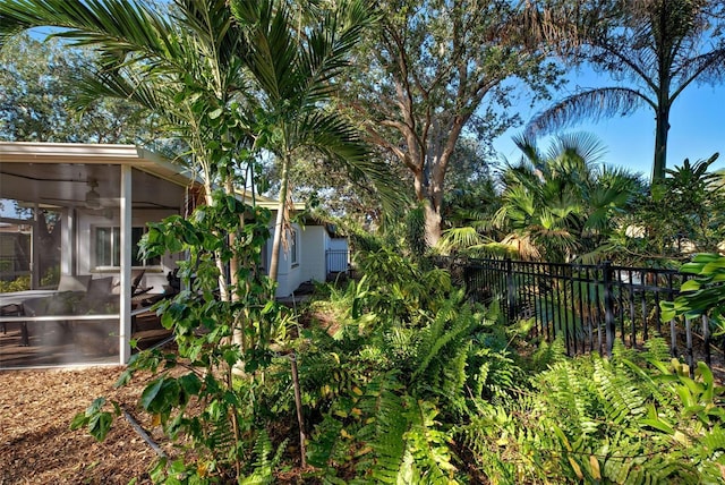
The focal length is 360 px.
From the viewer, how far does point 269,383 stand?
292 cm

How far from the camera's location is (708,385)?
5.47ft

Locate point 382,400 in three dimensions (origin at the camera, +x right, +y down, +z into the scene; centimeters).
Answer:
(13, 103, 231)

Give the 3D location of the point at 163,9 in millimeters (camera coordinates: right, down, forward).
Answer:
(-1749, -2048, 3129)

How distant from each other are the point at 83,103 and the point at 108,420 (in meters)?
3.76

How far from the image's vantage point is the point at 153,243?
61.6 inches

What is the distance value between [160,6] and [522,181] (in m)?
6.33

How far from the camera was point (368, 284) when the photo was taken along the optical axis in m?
5.39

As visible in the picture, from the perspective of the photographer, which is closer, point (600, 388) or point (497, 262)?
point (600, 388)

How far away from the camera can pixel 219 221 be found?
1841mm

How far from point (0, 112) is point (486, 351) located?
18.9m

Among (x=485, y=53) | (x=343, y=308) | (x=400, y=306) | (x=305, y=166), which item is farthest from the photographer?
(x=305, y=166)

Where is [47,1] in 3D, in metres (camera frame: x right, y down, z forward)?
(-2.39, -1.82, 2.70)

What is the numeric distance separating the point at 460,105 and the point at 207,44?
278 inches

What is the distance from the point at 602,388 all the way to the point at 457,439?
1018 millimetres

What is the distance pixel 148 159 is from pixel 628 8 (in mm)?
9583

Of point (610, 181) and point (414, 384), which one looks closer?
point (414, 384)

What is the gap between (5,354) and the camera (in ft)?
15.7

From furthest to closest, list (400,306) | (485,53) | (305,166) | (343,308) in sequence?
(305,166) → (485,53) → (343,308) → (400,306)

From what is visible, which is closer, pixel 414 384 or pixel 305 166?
pixel 414 384

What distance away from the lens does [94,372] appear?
4.50 metres

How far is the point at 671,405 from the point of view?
2.14 metres

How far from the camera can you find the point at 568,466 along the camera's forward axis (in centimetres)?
182
